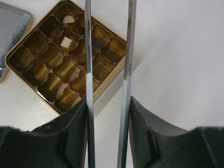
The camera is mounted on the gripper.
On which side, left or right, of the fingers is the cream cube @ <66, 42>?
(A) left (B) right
A
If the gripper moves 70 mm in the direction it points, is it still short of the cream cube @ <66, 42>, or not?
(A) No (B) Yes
B
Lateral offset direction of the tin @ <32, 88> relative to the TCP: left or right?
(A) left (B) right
A
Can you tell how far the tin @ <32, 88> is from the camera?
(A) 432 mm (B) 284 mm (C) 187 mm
B
